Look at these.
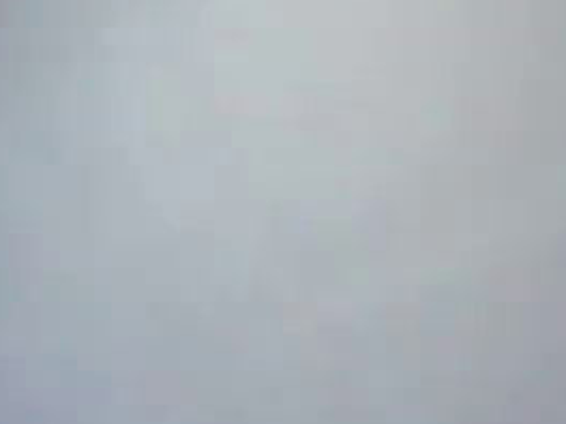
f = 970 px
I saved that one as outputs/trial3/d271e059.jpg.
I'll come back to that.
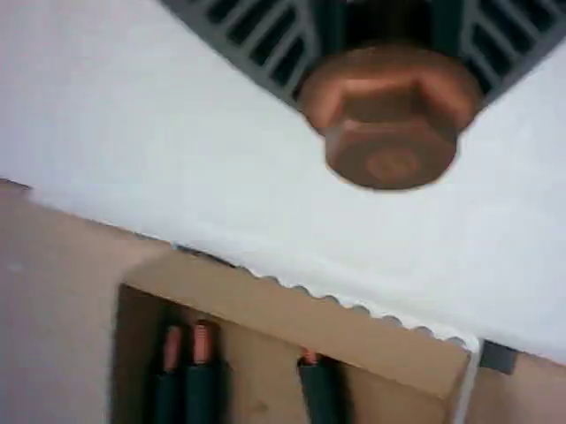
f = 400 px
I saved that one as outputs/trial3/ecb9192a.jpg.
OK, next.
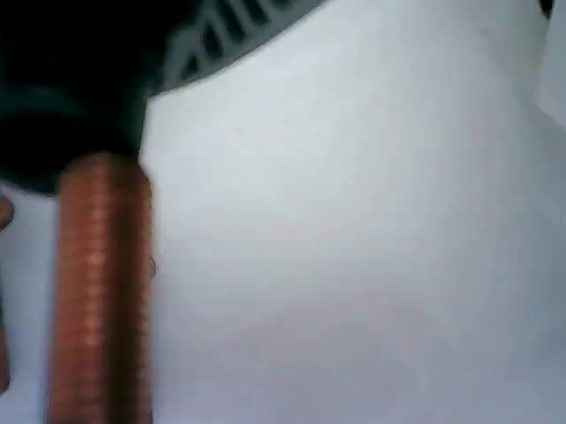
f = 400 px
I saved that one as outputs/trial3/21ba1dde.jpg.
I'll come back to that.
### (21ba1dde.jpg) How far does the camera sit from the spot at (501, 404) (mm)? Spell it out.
one hundred ninety-five millimetres

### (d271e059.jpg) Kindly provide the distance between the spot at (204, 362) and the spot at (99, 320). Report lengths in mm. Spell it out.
nineteen millimetres

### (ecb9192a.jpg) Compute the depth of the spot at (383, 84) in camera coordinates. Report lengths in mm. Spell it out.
sixty-seven millimetres

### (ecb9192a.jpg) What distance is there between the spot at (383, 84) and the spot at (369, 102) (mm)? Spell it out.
four millimetres

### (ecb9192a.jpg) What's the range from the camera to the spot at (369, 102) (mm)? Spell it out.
sixty-eight millimetres

